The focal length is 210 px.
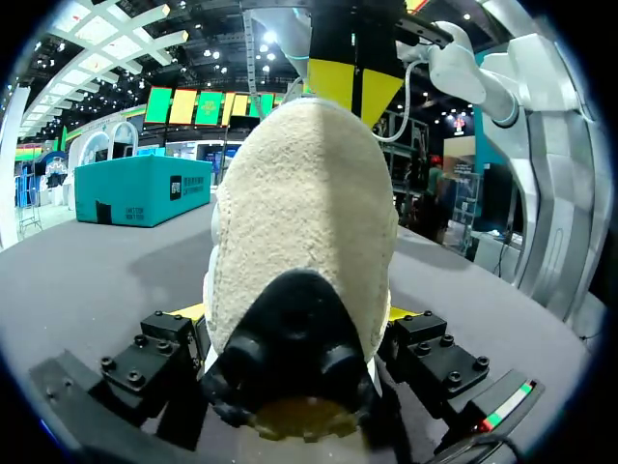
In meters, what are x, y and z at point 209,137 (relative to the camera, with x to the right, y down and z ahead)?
(-2.554, -2.555, 4.739)

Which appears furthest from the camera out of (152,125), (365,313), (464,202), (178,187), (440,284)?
(152,125)

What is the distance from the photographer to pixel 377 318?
69 mm

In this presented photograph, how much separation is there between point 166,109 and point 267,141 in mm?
6861

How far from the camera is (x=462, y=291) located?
188mm

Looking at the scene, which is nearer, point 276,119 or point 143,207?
point 276,119

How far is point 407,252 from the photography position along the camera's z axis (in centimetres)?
32.9

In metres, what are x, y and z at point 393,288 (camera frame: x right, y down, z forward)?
(0.097, 0.061, 0.198)

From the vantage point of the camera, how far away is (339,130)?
67 mm

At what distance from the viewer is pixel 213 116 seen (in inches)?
181.13

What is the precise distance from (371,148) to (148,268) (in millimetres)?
236

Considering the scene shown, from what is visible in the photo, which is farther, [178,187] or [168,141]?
[168,141]

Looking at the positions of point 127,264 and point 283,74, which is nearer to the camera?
point 127,264

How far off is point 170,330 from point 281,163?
0.078 m

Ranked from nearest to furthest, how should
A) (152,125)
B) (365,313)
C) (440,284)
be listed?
(365,313), (440,284), (152,125)

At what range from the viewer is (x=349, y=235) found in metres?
0.067

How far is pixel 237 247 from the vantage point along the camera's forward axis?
0.066 meters

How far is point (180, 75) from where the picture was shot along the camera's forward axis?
13.053 feet

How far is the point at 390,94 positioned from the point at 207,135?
5.943 m

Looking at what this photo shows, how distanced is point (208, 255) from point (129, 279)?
108mm

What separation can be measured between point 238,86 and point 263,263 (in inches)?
255.19

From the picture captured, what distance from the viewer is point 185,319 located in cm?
7.5

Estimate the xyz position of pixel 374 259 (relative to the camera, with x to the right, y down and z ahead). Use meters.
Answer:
(0.025, 0.010, 0.069)
